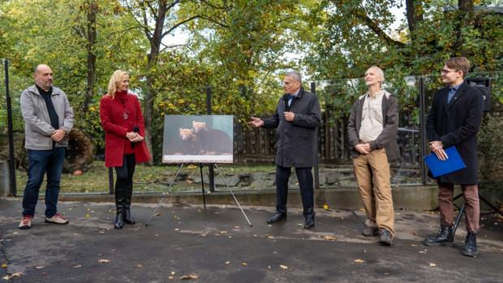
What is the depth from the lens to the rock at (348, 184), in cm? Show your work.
Opposite edges: (339, 183), (357, 183)
Actual span across the line of sight: about 27.0 cm
Apparent span = 357 - 339 = 18 px
Focal length: about 440 px
Depth = focal length * actual span / apparent span = 440 * 27.0 / 18 = 660.0 cm
